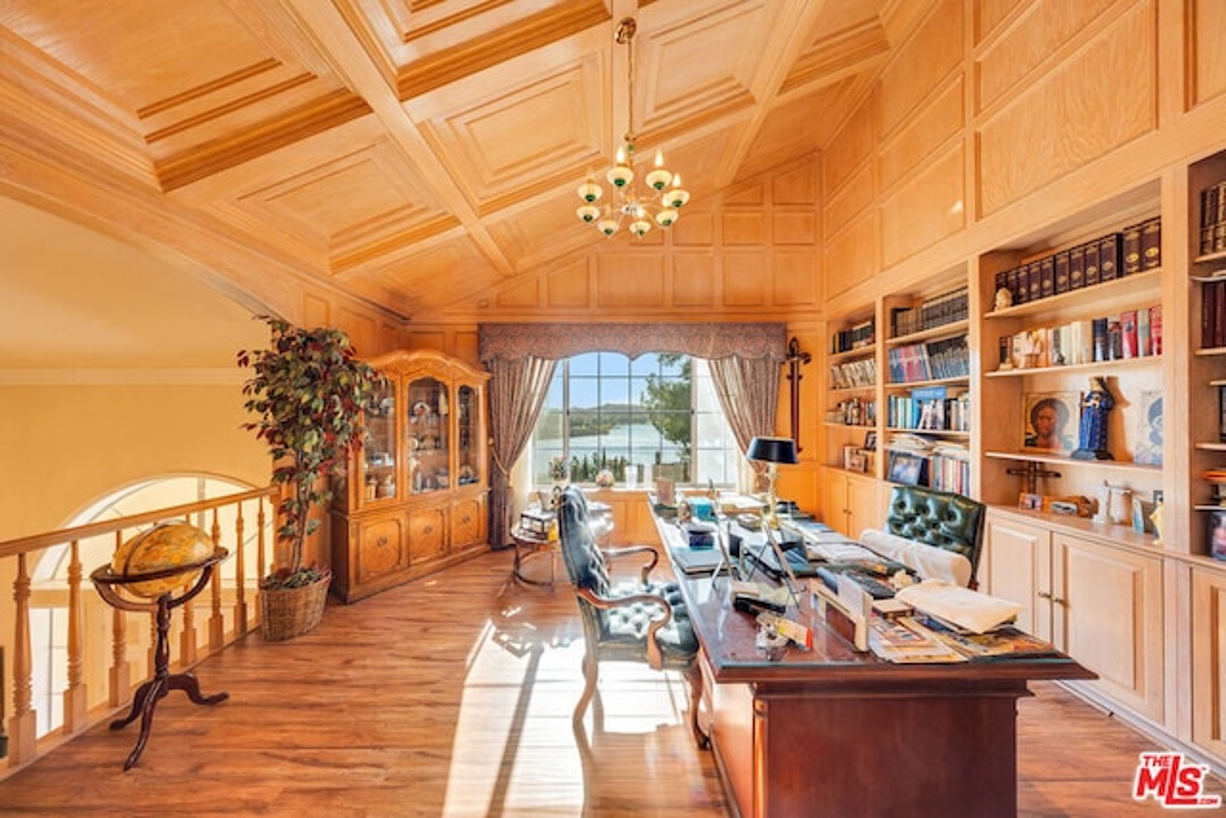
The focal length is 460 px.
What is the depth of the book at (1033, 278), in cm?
260.5
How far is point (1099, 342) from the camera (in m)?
2.342
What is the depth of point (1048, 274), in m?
2.537
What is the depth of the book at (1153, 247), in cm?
204.3
